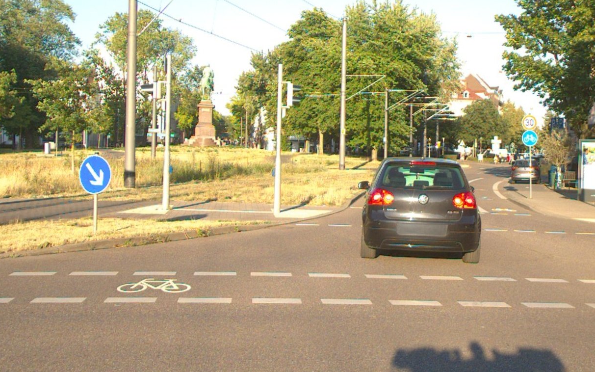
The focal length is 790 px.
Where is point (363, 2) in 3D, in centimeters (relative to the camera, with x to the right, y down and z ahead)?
(652, -1727, 7737)

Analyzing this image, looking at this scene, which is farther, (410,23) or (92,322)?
(410,23)

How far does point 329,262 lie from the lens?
1075cm

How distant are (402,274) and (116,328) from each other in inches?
170

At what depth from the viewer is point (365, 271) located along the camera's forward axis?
1013 centimetres

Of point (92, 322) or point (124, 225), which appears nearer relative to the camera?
point (92, 322)

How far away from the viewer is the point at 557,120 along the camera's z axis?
45063 millimetres

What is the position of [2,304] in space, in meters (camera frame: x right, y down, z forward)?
(-2.75, 1.04, 7.69)

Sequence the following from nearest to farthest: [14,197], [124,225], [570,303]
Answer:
[570,303] → [124,225] → [14,197]

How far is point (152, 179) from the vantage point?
106 feet

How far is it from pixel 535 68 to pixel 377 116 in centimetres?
4046

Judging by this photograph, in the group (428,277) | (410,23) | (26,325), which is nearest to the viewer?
(26,325)

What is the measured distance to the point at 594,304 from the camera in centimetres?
809

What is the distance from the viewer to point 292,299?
800cm

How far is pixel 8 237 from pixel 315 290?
6.25 meters

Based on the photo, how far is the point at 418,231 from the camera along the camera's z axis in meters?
10.6

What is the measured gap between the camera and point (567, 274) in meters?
10.4

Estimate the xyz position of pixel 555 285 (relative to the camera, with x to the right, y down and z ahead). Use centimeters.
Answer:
(306, 113, 934)

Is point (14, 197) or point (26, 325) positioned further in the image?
point (14, 197)

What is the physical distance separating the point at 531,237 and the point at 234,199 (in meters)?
9.89

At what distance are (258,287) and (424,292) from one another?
182 cm

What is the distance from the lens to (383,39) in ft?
254

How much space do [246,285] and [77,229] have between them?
612cm
